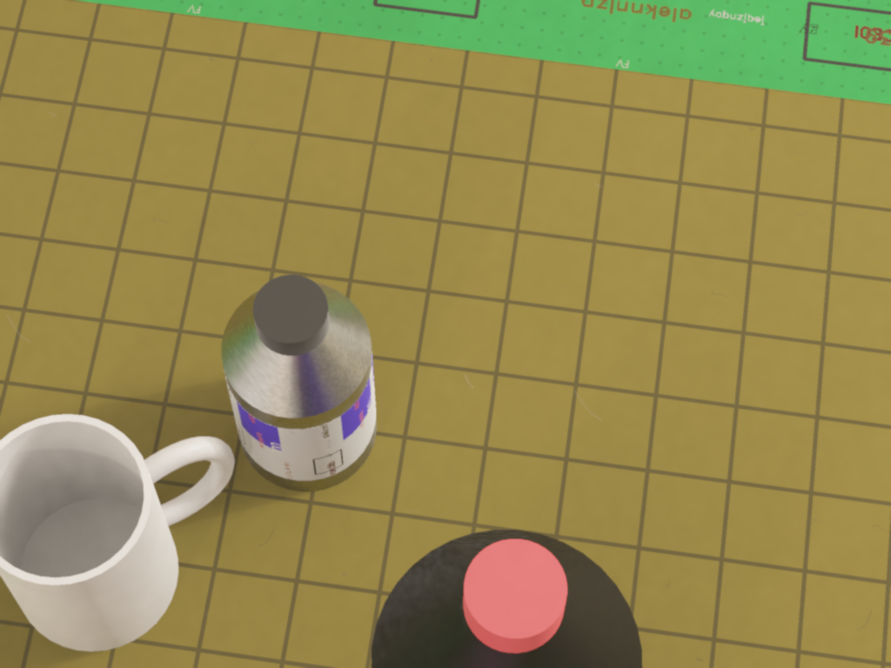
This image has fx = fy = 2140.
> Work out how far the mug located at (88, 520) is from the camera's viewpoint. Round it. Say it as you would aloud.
ninety-five centimetres
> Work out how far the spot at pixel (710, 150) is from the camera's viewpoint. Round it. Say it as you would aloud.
one hundred three centimetres
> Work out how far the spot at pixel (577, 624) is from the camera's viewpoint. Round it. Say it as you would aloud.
sixty-five centimetres
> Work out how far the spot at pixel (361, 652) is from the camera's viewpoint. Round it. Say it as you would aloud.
ninety-three centimetres
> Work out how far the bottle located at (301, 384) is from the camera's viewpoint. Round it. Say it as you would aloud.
eighty-seven centimetres
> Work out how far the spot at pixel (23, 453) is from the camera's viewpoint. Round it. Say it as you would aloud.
eighty-eight centimetres
